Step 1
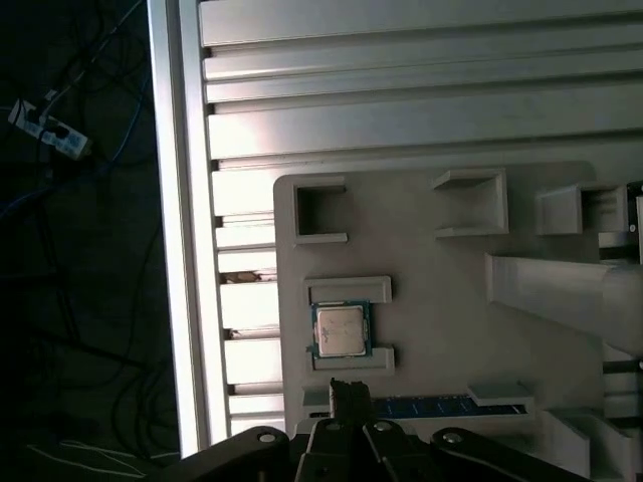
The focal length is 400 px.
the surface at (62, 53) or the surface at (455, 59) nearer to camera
surface at (455, 59)
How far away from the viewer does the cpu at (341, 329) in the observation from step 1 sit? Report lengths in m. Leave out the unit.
0.258
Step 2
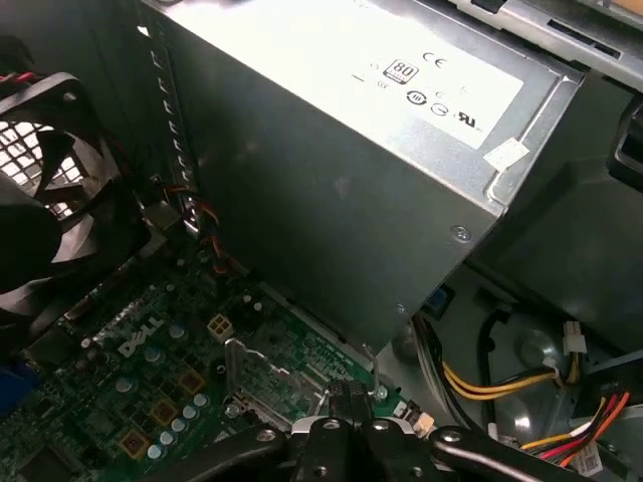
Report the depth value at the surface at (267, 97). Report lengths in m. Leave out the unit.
0.130
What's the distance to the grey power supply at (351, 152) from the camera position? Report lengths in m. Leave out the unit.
0.124
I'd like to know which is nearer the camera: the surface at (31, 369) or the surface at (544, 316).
surface at (31, 369)
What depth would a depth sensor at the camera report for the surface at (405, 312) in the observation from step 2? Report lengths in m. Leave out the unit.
0.172
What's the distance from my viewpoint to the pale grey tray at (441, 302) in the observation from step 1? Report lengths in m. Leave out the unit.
0.269
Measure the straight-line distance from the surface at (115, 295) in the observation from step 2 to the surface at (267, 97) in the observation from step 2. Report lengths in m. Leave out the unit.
0.158
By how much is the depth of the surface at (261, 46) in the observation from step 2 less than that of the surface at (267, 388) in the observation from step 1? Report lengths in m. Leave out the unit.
0.151
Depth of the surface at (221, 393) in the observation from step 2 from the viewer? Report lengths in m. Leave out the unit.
0.207
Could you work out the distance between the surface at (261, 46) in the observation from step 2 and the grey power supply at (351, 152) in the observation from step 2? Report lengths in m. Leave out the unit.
0.047
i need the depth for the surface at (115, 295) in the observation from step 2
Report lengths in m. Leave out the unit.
0.226
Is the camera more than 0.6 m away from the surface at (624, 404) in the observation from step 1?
no
